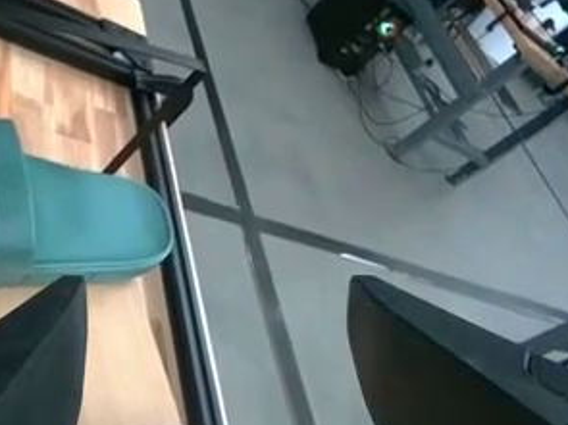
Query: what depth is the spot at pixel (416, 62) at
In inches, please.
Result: about 139.8in
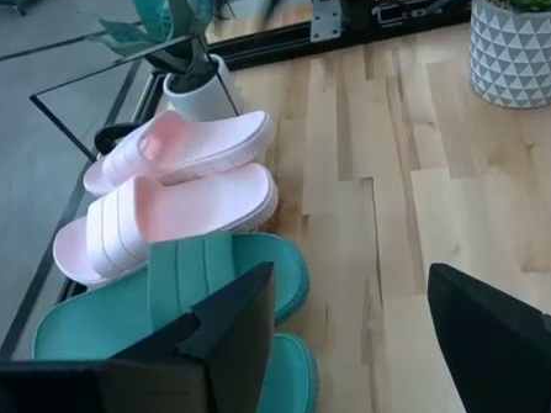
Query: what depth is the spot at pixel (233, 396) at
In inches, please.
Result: about 2.8in
